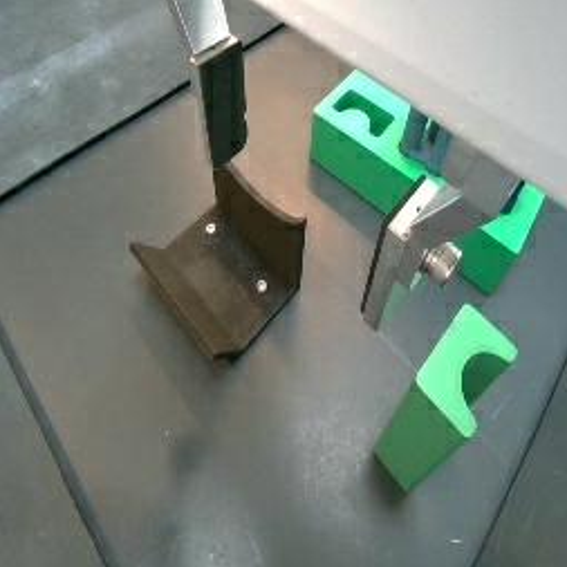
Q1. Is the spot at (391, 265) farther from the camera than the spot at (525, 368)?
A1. nope

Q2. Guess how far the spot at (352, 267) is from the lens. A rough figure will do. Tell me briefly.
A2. Maybe 36 centimetres.

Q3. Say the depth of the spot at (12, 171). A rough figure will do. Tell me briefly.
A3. It's about 38 centimetres away.

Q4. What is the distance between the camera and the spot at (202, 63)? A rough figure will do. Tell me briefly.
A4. The depth is 14 centimetres.

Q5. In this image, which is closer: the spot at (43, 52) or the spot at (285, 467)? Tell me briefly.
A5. The spot at (285, 467) is closer.

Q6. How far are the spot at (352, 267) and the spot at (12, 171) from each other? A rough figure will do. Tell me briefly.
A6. Roughly 38 centimetres.

